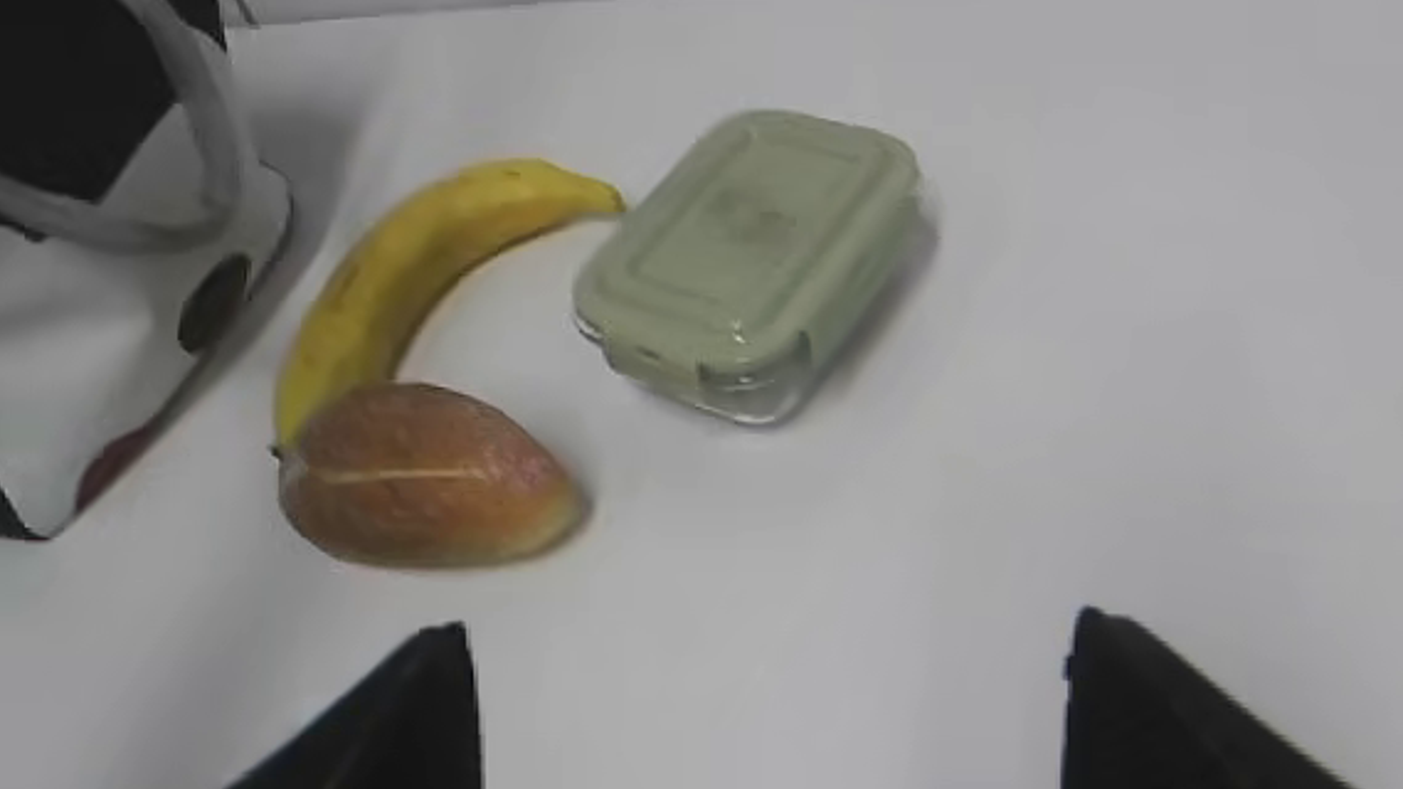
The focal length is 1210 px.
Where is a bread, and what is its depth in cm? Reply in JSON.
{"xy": [432, 479], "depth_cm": 42.5}
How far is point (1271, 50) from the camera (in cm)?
58.3
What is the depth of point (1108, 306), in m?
0.494
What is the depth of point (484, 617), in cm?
44.8
